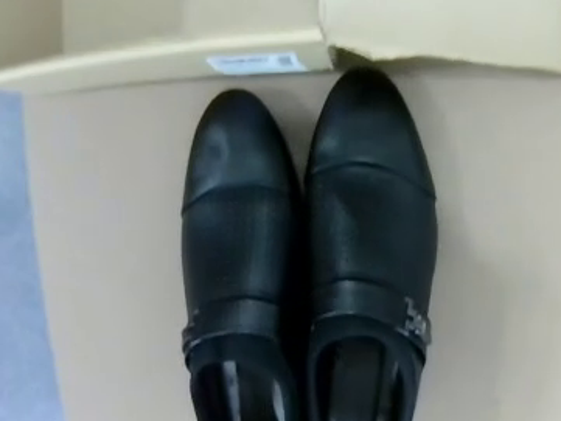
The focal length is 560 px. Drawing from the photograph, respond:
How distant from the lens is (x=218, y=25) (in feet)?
1.306

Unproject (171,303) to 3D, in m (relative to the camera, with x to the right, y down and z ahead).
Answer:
(-0.085, 0.072, 0.432)

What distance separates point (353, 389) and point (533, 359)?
16.5 centimetres

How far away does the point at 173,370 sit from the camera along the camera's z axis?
0.439 metres

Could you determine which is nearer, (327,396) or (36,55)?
(327,396)

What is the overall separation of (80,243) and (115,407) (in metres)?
0.147

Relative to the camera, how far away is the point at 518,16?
32.2 centimetres

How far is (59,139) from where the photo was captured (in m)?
0.427

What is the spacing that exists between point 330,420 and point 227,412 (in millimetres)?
64

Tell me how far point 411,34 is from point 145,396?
13.75 inches

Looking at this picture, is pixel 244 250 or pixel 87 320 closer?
pixel 244 250

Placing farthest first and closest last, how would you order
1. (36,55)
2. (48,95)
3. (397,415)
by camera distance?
(48,95) → (36,55) → (397,415)

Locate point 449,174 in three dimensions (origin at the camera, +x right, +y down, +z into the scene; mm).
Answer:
(120, -27, 391)

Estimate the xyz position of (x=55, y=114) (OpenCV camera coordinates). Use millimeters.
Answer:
(-178, -81, 425)

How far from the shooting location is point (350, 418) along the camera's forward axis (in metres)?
0.333

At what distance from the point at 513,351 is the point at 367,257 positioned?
162mm

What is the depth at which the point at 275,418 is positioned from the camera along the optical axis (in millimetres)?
332

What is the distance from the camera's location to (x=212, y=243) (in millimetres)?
359

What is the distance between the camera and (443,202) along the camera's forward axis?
0.394 metres

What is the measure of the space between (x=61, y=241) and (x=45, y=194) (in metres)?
0.041

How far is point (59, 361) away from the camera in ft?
1.492

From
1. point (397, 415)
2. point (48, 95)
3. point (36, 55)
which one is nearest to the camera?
point (397, 415)
